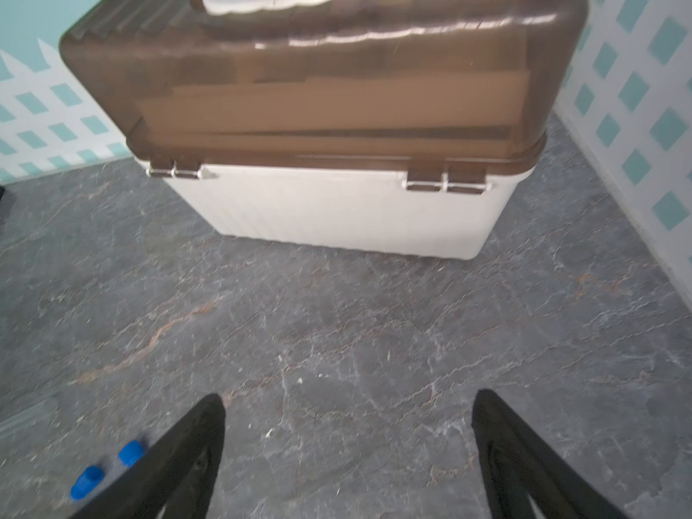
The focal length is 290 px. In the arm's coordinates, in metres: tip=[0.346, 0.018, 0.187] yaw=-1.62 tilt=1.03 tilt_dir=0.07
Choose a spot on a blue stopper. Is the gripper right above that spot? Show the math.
Blue stopper: pixel (90, 478)
Going straight down, the gripper lands at: (385, 434)
Error right in the picture ≈ -0.260 m
Error up in the picture ≈ -0.034 m
Picture right, in the arm's axes = (cos(yaw), sin(yaw)) = (cos(-1.62), sin(-1.62)) = (-0.049, -0.999)
Picture up, in the arm's axes = (-sin(yaw), cos(yaw)) = (0.999, -0.049)
Move = error right × picture right + error up × picture up = -0.260 × (-0.049, -0.999) + (-0.034) × (0.999, -0.049) = (-0.021, 0.261) m
Goal = tip + move = (0.346, 0.018) + (-0.021, 0.261) = (0.325, 0.279) m
Length of the move = √((-0.021)² + 0.261²) = 0.262 m
Lined up (within 0.02 m)? 0.262 ≥ 0.02, so no
